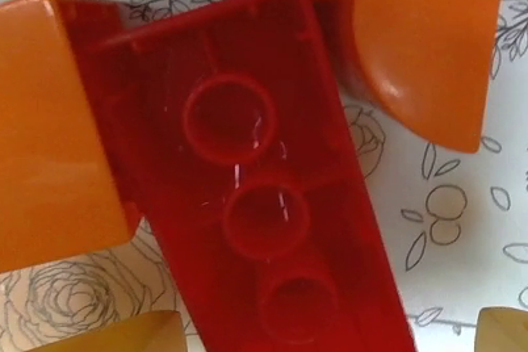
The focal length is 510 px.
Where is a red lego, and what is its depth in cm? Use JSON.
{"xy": [260, 222], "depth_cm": 7.9}
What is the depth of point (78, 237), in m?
0.064
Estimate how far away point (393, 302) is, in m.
0.085
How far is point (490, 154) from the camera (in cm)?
10.5
